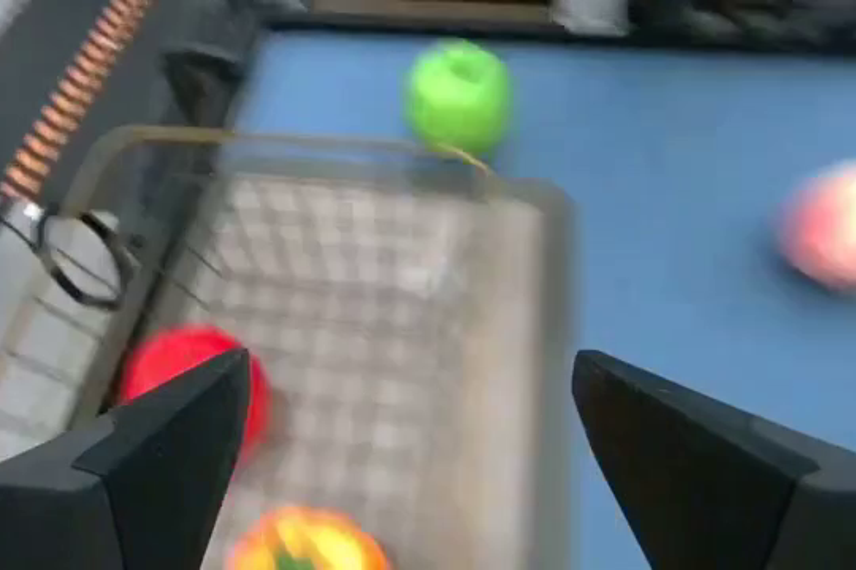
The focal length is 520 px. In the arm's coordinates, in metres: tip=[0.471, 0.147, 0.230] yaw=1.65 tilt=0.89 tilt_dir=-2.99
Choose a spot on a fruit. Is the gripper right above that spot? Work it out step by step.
Fruit: pixel (306, 537)
Spot straight below the gripper: (419, 517)
Error right in the picture: about -0.053 m
Error up in the picture: about -0.016 m
Picture right, in the arm's axes = (cos(yaw), sin(yaw)) = (cos(1.65), sin(1.65)) = (-0.079, 0.997)
Picture up, in the arm's axes = (-sin(yaw), cos(yaw)) = (-0.997, -0.079)
Move = error right * picture right + error up * picture up = -0.053 * (-0.079, 0.997) + (-0.016) * (-0.997, -0.079) = (0.020, -0.052) m
New position = tip + move = (0.471, 0.147) + (0.020, -0.052) = (0.491, 0.095) m
Length of the move = sqrt(0.020^2 + (-0.052)^2) = 0.056 m
Lined up (within 0.02 m)? 0.056 >= 0.02, so no
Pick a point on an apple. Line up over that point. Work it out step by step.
Apple: pixel (171, 353)
Spot straight below the gripper: (419, 517)
Error right in the picture: about -0.131 m
Error up in the picture: about 0.077 m
Picture right, in the arm's axes = (cos(yaw), sin(yaw)) = (cos(1.65), sin(1.65)) = (-0.079, 0.997)
Picture up, in the arm's axes = (-sin(yaw), cos(yaw)) = (-0.997, -0.079)
Move = error right * picture right + error up * picture up = -0.131 * (-0.079, 0.997) + 0.077 * (-0.997, -0.079) = (-0.066, -0.137) m
New position = tip + move = (0.471, 0.147) + (-0.066, -0.137) = (0.405, 0.010) m
Length of the move = sqrt((-0.066)^2 + (-0.137)^2) = 0.152 m
Lined up before moving (within 0.02 m)? 0.152 >= 0.02, so no
